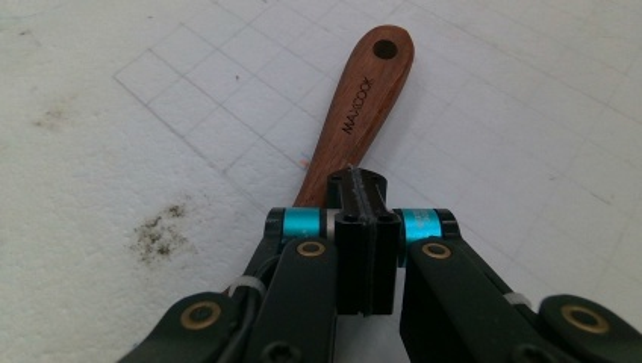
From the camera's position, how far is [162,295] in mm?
105

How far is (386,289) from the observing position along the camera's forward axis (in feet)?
0.245

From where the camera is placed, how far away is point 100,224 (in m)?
0.115

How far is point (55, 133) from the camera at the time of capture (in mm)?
130

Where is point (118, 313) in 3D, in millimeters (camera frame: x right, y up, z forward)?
(-64, -42, 103)

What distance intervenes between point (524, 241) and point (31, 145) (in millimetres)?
187

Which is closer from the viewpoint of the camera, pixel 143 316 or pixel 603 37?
pixel 143 316

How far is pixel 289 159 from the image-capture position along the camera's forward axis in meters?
0.124

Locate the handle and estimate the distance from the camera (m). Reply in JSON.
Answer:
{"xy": [356, 114], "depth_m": 0.102}

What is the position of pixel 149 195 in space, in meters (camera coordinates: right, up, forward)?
(-0.063, -0.005, 0.119)

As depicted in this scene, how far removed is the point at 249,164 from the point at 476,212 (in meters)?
0.083

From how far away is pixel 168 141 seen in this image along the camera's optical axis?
0.128 metres

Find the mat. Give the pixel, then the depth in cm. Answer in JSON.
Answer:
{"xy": [162, 227], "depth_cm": 11.4}

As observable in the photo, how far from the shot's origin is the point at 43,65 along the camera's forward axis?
0.145m

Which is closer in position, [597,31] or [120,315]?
[120,315]

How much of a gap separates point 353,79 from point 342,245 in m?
0.058

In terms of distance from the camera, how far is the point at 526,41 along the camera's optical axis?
0.478 feet

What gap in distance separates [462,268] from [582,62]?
0.437ft

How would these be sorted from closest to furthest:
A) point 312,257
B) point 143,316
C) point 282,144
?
point 312,257, point 143,316, point 282,144
